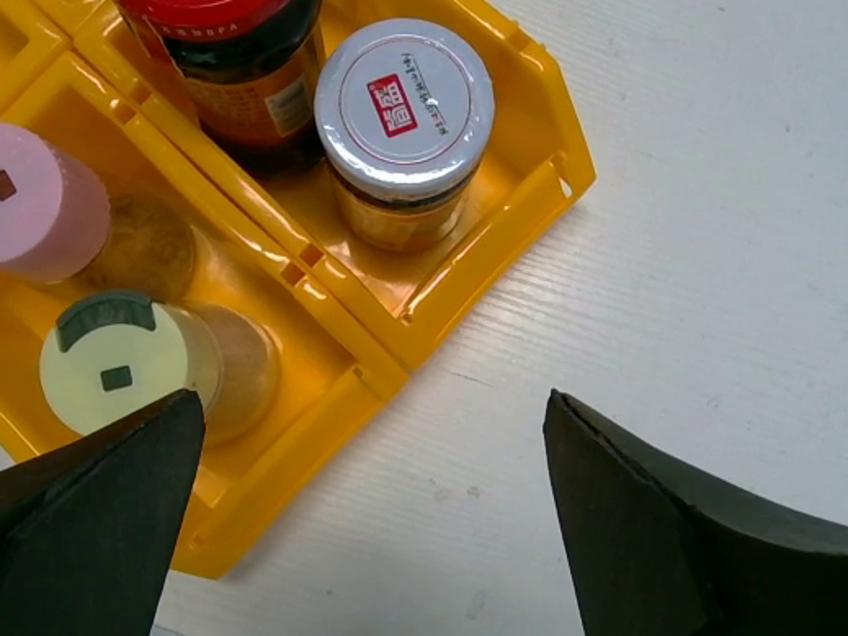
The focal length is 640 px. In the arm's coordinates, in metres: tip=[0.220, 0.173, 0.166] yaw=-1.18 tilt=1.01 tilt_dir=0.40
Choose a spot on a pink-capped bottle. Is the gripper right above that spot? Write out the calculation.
Pink-capped bottle: pixel (15, 197)
Where the gripper would land: (393, 413)
Error right in the image ~ -0.118 m
Error up in the image ~ 0.066 m
Image right, in the arm's axes = (cos(yaw), sin(yaw)) = (cos(-1.18), sin(-1.18)) = (0.381, -0.925)
Image up, in the arm's axes = (-sin(yaw), cos(yaw)) = (0.925, 0.381)
Move = error right * image right + error up * image up = -0.118 * (0.381, -0.925) + 0.066 * (0.925, 0.381) = (0.016, 0.134) m
New position = tip + move = (0.220, 0.173) + (0.016, 0.134) = (0.236, 0.307) m
Length of the move = sqrt(0.016**2 + 0.134**2) = 0.135 m
Lined up (within 0.02 m)? 0.135 >= 0.02, so no
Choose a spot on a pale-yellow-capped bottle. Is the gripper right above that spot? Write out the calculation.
Pale-yellow-capped bottle: pixel (121, 368)
Where the gripper would land: (393, 413)
Error right in the image ~ -0.081 m
Error up in the image ~ 0.012 m
Image right, in the arm's axes = (cos(yaw), sin(yaw)) = (cos(-1.18), sin(-1.18)) = (0.381, -0.925)
Image up, in the arm's axes = (-sin(yaw), cos(yaw)) = (0.925, 0.381)
Move = error right * image right + error up * image up = -0.081 * (0.381, -0.925) + 0.012 * (0.925, 0.381) = (-0.020, 0.079) m
New position = tip + move = (0.220, 0.173) + (-0.020, 0.079) = (0.200, 0.252) m
Length of the move = sqrt((-0.020)**2 + 0.079**2) = 0.081 m
Lined up (within 0.02 m)? 0.081 >= 0.02, so no
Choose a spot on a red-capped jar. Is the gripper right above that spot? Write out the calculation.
Red-capped jar: pixel (211, 2)
Where the gripper would land: (393, 413)
Error right in the image ~ -0.047 m
Error up in the image ~ 0.111 m
Image right, in the arm's axes = (cos(yaw), sin(yaw)) = (cos(-1.18), sin(-1.18)) = (0.381, -0.925)
Image up, in the arm's axes = (-sin(yaw), cos(yaw)) = (0.925, 0.381)
Move = error right * image right + error up * image up = -0.047 * (0.381, -0.925) + 0.111 * (0.925, 0.381) = (0.085, 0.086) m
New position = tip + move = (0.220, 0.173) + (0.085, 0.086) = (0.305, 0.259) m
Length of the move = sqrt(0.085**2 + 0.086**2) = 0.121 m
Lined up (within 0.02 m)? 0.121 >= 0.02, so no
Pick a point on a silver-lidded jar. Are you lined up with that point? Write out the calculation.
Silver-lidded jar: pixel (402, 107)
Where the gripper would land: (393, 413)
Error right in the image ~ 0.006 m
Error up in the image ~ 0.100 m
Image right, in the arm's axes = (cos(yaw), sin(yaw)) = (cos(-1.18), sin(-1.18)) = (0.381, -0.925)
Image up, in the arm's axes = (-sin(yaw), cos(yaw)) = (0.925, 0.381)
Move = error right * image right + error up * image up = 0.006 * (0.381, -0.925) + 0.100 * (0.925, 0.381) = (0.095, 0.033) m
New position = tip + move = (0.220, 0.173) + (0.095, 0.033) = (0.315, 0.206) m
Length of the move = sqrt(0.095**2 + 0.033**2) = 0.101 m
Lined up (within 0.02 m)? 0.101 >= 0.02, so no
